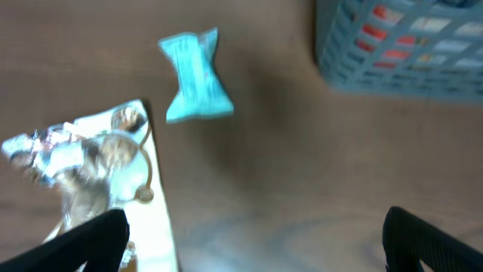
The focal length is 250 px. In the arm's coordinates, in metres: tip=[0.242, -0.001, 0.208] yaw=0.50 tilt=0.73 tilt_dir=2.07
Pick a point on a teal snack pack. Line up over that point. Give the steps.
Teal snack pack: at (201, 101)
Spot straight below the gripper: (241, 211)
Error right in the image ≈ -0.052 m
Error up in the image ≈ 0.134 m
Image right, in the arm's axes = (cos(yaw), sin(yaw)) = (cos(0.50), sin(0.50)) = (0.878, 0.479)
Image up, in the arm's axes = (-sin(yaw), cos(yaw)) = (-0.479, 0.878)
Move = error right * image right + error up * image up = -0.052 * (0.878, 0.479) + 0.134 * (-0.479, 0.878) = (-0.110, 0.093) m
Target = tip + move = (0.242, -0.001) + (-0.110, 0.093) = (0.132, 0.092) m
Distance to move = sqrt((-0.110)^2 + 0.093^2) = 0.144 m
Lined up before the move (within 0.02 m)? 0.144 >= 0.02, so no
